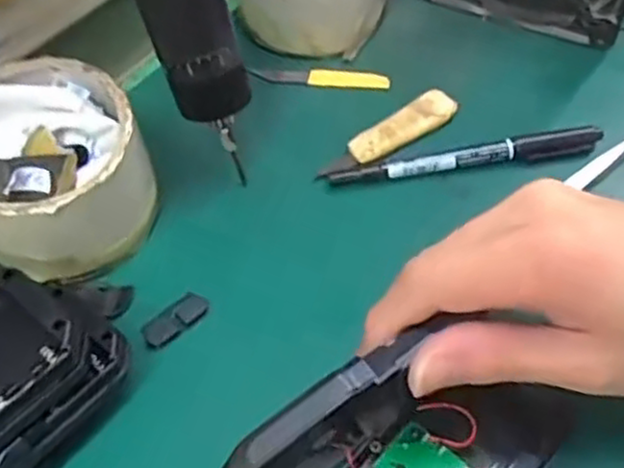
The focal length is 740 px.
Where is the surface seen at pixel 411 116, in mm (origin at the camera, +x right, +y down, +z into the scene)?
(51, -60, 374)

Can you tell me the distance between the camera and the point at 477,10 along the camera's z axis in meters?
0.428

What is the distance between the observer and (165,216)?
1.168 feet

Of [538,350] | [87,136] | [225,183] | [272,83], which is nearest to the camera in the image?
[538,350]

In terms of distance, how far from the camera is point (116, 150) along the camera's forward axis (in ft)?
0.996

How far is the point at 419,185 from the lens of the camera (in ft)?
1.183

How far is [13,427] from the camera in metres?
0.256

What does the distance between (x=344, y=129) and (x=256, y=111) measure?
47 mm

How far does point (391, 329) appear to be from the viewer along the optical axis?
0.247 metres

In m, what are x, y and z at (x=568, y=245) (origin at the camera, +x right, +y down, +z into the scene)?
(0.079, 0.004, 0.223)

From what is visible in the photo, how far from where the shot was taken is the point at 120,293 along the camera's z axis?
33.3 cm

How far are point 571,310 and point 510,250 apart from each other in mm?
28

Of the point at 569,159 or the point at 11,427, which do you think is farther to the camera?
the point at 569,159

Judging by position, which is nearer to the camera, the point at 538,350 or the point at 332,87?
the point at 538,350

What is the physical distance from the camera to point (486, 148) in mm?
359

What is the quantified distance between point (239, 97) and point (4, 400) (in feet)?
0.498

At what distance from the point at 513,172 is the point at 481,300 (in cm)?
14.6

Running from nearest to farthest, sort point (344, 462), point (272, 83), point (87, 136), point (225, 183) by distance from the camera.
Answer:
point (344, 462) < point (87, 136) < point (225, 183) < point (272, 83)

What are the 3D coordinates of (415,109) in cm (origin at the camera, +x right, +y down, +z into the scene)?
(5.4, -6.4, 37.6)

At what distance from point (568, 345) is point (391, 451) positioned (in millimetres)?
82

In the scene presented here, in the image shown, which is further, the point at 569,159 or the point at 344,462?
the point at 569,159

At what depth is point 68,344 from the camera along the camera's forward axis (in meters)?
0.261

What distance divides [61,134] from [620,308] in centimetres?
23.0
